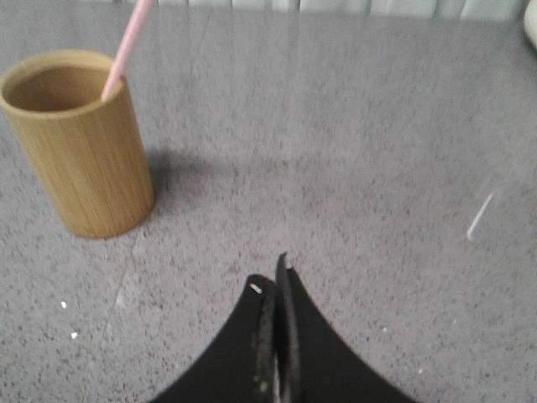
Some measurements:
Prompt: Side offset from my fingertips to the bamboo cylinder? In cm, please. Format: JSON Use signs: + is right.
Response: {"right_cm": -12.5}

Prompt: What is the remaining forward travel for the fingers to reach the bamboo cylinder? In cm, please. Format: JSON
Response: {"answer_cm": 16.7}

